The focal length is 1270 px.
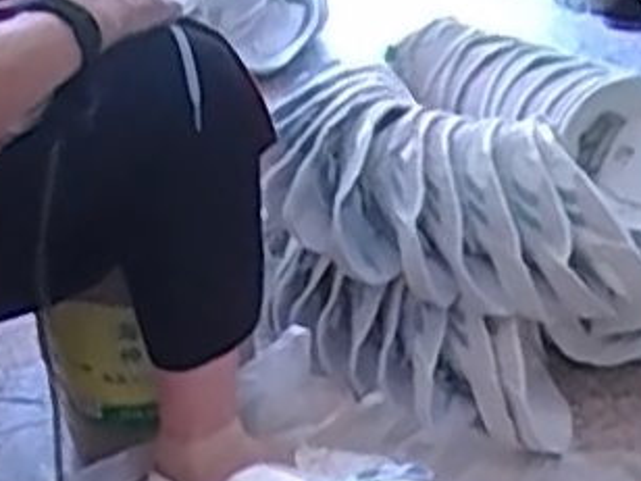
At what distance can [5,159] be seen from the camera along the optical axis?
0.966 meters

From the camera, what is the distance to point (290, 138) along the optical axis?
1.426m

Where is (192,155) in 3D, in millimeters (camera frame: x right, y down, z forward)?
(-108, -72, 1066)

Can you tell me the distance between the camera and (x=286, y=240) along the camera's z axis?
1.446m

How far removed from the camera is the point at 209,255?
113.8 centimetres

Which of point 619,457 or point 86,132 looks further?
point 619,457

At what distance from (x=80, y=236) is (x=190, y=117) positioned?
0.449 ft

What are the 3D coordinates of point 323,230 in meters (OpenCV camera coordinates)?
(0.003, -0.011, 1.386)

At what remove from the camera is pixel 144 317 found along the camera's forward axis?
1.156m

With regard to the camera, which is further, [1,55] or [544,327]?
[544,327]

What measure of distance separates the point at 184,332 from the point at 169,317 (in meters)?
0.022

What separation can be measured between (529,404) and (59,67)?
2.077 feet

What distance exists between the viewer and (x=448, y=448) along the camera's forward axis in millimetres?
1282

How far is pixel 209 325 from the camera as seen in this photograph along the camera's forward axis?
1168 millimetres

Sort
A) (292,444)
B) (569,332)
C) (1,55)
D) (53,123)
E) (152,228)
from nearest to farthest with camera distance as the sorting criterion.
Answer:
1. (1,55)
2. (53,123)
3. (152,228)
4. (292,444)
5. (569,332)

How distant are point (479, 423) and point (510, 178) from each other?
0.852 feet

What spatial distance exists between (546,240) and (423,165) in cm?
14.7

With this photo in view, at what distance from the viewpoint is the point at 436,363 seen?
1320 millimetres

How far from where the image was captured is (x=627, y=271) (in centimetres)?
127.2

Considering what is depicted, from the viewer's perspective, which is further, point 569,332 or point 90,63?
point 569,332

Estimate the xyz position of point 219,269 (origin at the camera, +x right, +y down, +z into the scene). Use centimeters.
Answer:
(-9.1, 2.6, 115.0)

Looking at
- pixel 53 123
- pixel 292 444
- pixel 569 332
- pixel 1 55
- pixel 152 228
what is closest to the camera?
pixel 1 55

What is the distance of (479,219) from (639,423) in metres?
0.283
